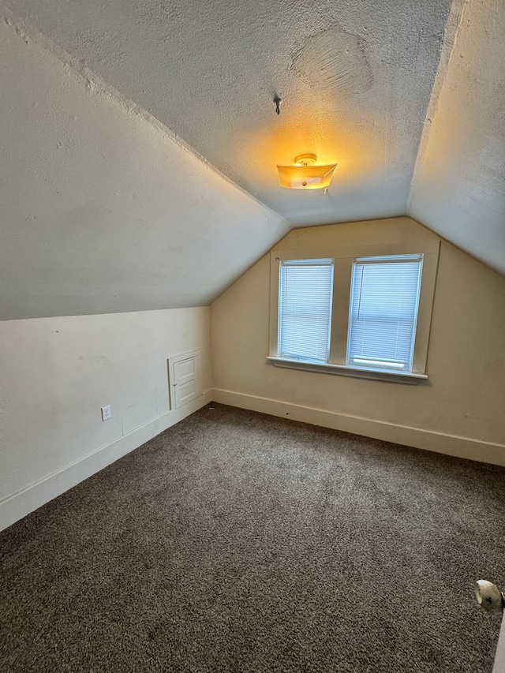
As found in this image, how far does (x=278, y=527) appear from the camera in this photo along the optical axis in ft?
5.43

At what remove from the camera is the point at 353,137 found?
1.25 metres

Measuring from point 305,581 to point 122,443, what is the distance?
1.77 m

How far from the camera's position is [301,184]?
4.67 feet

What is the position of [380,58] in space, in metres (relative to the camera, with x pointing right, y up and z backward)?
(0.40, 0.86, -0.82)

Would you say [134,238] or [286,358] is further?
[286,358]

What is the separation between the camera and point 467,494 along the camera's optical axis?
194 cm

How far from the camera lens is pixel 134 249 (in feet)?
5.69

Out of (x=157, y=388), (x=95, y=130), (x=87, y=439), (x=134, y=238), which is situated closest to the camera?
(x=95, y=130)

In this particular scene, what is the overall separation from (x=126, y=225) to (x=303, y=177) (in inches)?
39.9

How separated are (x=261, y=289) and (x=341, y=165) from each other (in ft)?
5.37

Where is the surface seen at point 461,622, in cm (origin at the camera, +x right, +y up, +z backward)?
(93, -127, -118)

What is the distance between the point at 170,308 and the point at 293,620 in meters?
2.46

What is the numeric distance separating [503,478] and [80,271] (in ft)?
11.2

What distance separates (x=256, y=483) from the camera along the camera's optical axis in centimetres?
204

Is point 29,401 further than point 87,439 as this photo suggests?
No

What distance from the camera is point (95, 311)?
207 centimetres

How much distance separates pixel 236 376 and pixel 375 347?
1.64 metres

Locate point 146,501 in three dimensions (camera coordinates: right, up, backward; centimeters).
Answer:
(-74, -115, -185)

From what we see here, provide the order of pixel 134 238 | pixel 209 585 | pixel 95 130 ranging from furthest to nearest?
pixel 134 238 > pixel 209 585 > pixel 95 130

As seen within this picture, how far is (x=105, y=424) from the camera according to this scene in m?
2.22

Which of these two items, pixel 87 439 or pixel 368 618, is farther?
pixel 87 439

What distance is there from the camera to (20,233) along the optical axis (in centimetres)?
121
